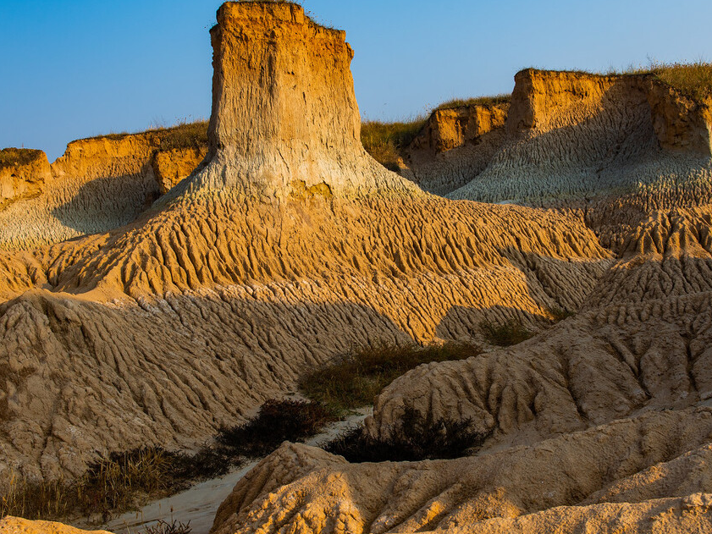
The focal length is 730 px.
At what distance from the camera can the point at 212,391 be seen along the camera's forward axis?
10.9 m

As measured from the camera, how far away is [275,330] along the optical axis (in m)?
13.0

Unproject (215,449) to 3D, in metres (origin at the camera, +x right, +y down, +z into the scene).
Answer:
(-1.81, 2.36, 9.49)

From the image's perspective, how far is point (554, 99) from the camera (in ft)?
83.0

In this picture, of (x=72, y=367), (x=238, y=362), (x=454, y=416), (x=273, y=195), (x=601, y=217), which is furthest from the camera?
(x=601, y=217)

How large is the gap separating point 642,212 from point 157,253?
13.5m

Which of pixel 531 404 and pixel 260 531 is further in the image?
pixel 531 404

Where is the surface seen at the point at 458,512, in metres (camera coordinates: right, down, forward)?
(0.69, 1.65, 4.86)

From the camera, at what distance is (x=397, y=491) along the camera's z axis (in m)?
5.49

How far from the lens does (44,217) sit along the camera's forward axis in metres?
24.1

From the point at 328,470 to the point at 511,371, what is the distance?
3543mm

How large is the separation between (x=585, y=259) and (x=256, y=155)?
886cm

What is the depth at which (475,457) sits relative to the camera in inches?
222

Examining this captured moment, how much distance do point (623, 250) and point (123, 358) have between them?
13701 mm

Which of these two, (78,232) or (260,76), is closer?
(260,76)

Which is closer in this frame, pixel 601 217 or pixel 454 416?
pixel 454 416

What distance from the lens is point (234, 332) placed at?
12.6 metres

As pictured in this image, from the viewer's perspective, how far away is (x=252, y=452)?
9606mm

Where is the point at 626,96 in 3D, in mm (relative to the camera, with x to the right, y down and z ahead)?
(9436, -5948, 25040)

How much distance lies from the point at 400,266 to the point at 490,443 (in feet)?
27.6

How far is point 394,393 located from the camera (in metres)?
8.67

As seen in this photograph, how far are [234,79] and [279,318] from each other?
6.46 meters

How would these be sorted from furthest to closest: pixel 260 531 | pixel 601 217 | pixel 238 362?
pixel 601 217 → pixel 238 362 → pixel 260 531
